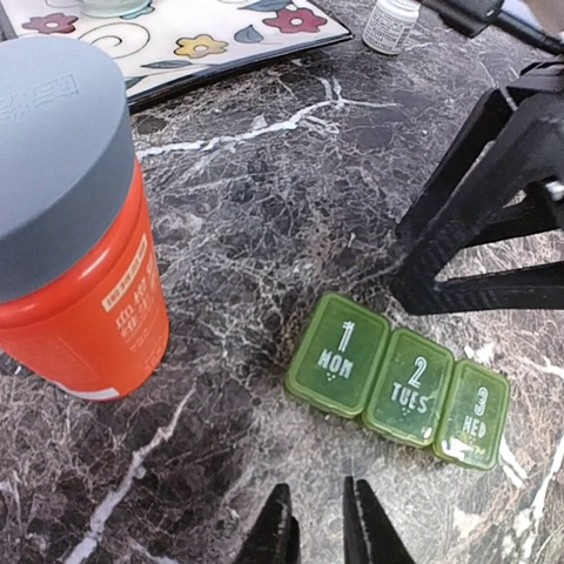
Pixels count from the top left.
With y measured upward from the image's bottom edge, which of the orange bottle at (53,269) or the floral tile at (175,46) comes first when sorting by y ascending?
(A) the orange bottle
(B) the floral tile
A
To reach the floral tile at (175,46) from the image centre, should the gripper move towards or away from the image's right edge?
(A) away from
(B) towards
A
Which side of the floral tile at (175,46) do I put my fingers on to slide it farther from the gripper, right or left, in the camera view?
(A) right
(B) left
A
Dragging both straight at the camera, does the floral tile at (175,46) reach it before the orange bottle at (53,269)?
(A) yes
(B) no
B
